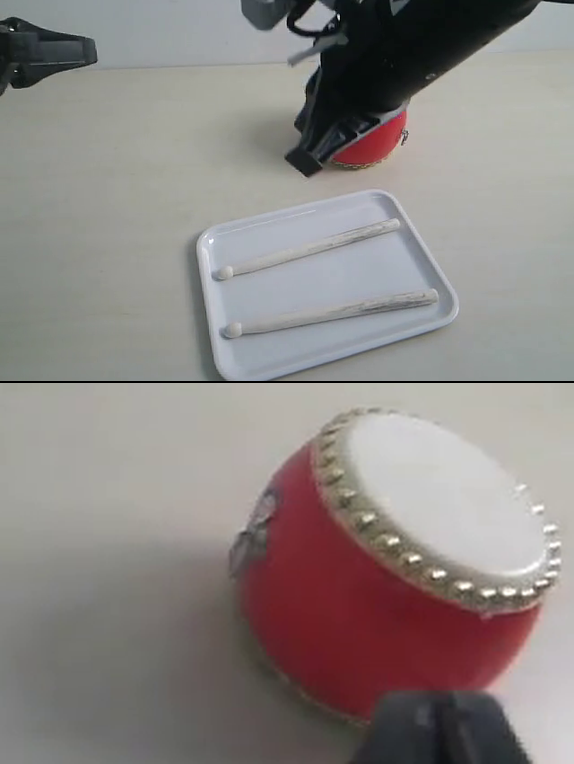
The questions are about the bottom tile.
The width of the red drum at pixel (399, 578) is 133 mm.
